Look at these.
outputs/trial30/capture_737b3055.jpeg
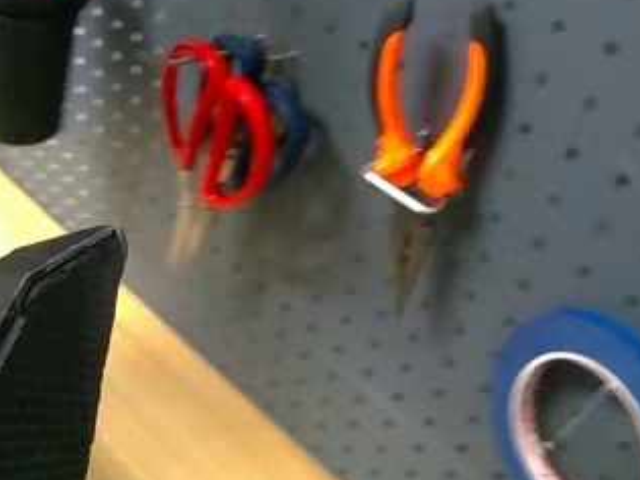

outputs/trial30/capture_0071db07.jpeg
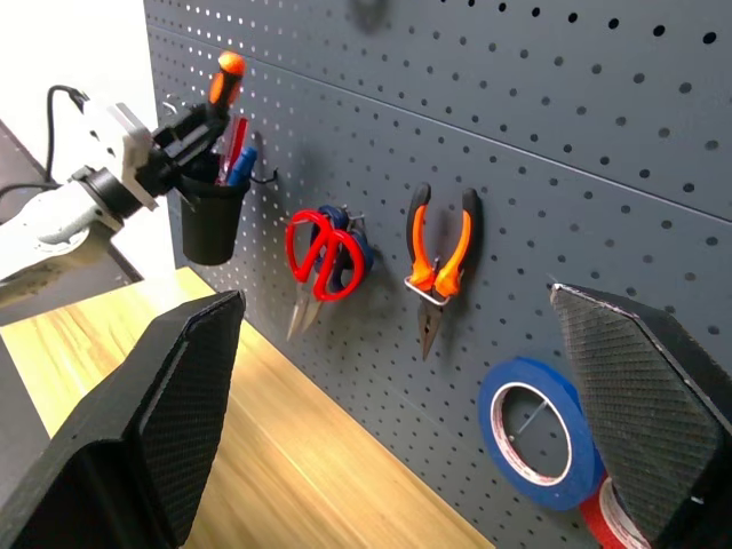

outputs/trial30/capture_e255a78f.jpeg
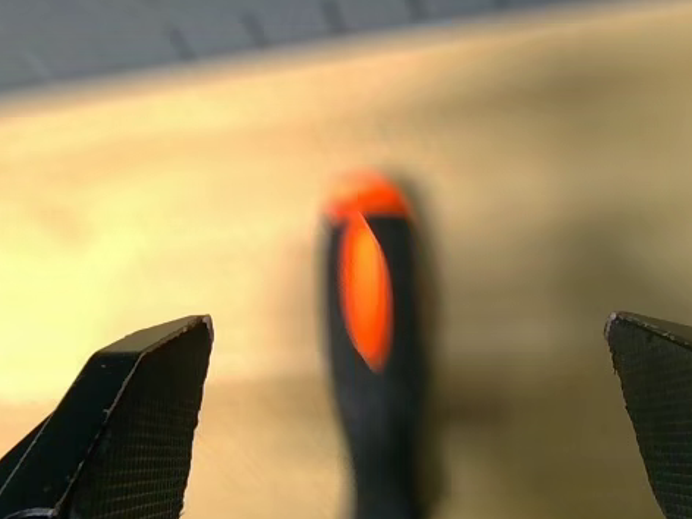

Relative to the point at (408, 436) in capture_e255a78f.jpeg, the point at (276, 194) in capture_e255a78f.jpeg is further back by 4 cm.
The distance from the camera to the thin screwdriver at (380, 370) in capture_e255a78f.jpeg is 13 cm.
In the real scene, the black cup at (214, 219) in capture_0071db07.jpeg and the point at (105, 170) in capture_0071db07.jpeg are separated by 13 cm, point to point.
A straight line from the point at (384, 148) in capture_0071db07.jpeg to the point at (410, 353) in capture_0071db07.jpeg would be 21 cm long.
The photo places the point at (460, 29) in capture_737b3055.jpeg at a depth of 36 cm.
